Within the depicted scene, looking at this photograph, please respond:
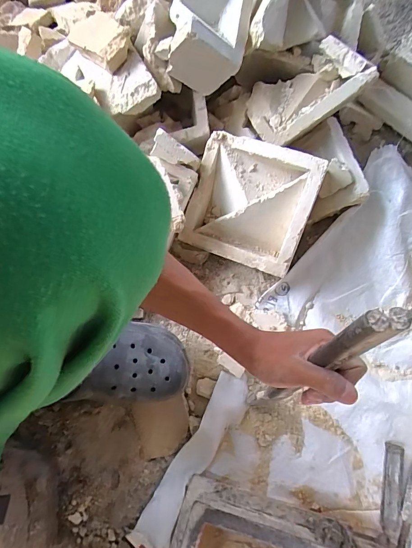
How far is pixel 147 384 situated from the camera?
1.590 feet

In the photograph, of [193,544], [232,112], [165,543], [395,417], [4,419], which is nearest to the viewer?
[4,419]

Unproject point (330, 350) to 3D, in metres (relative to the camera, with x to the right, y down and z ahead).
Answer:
(0.100, 0.061, 0.274)

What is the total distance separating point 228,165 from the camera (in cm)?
58.1

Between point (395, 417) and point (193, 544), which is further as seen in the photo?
point (395, 417)

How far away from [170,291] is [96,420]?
1.143 feet

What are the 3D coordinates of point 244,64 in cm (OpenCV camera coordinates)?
(6.8, -36.9, 60.1)

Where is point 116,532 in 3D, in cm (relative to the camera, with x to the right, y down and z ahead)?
(-14.0, 40.2, 53.3)

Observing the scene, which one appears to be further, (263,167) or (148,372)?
(263,167)

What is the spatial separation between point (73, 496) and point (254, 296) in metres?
0.440

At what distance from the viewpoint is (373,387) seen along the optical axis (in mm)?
575

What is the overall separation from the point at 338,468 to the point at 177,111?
73.8cm

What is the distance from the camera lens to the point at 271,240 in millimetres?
610

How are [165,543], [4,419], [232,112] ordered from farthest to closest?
[232,112]
[165,543]
[4,419]

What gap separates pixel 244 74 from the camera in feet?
2.079

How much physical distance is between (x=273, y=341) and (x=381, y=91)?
0.632 meters

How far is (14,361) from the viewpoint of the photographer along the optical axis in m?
0.110

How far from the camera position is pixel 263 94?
611 millimetres

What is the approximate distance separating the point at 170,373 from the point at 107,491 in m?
0.240

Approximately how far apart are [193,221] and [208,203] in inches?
1.65

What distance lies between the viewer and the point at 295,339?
339 mm

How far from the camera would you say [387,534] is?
0.520m
